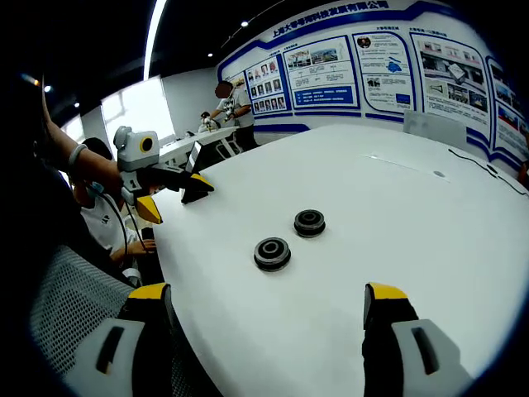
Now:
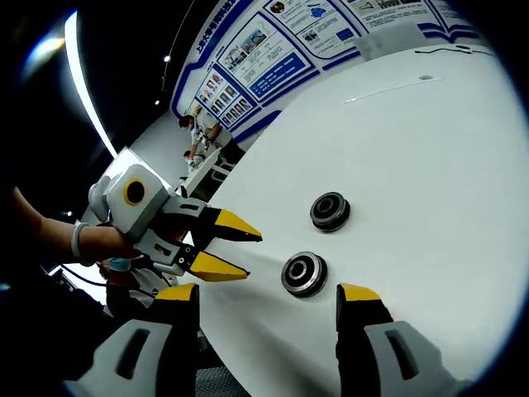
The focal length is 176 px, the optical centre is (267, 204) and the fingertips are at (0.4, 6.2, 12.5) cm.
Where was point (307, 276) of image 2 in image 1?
[274, 255]
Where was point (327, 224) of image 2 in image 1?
[303, 229]
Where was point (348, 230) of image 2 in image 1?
[318, 241]
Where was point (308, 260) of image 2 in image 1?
[281, 246]
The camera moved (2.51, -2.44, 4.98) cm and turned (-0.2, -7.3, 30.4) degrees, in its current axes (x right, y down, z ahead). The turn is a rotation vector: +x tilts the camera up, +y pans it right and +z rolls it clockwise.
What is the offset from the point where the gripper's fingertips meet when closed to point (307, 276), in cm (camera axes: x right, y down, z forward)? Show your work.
Match in image 1: (274, 255)
Lens distortion: too large to triangulate
Depth ≈ 13.9 cm
Right of the camera ≈ 3.4 cm
Down from the camera ≈ 6.2 cm
Offset = (right, down, depth) − fingertips = (3.4, 6.2, 13.9) − (0.4, 6.2, 12.5) = (3.0, 0.0, 1.4) cm
Between the fingers? maybe
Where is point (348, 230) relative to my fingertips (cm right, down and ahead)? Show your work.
Match in image 1: (318, 241)
Lens distortion: small
With the camera's turn undone = (318, 241) rotated by (0.2, 7.3, -30.4) degrees = (355, 204)
Shift in y = 204 − 230 = -26 px
Pixels from centre = 204 − 204 = 0 px
Depth = (focal length × move down − pixels from centre × move ahead) ÷ shift = (176 × (-2.44) − 0 × 4.98) ÷ (-26) = (-429.44 − 0) ÷ (-26) = -429.44 ÷ (-26) = 16.5 cm
Right of the camera ≈ 8.2 cm
Down from the camera ≈ 2.6 cm
Offset = (right, down, depth) − fingertips = (8.2, 2.6, 16.5) − (0.4, 6.2, 12.5) = (7.8, -3.6, 4.0) cm
Between the fingers? no
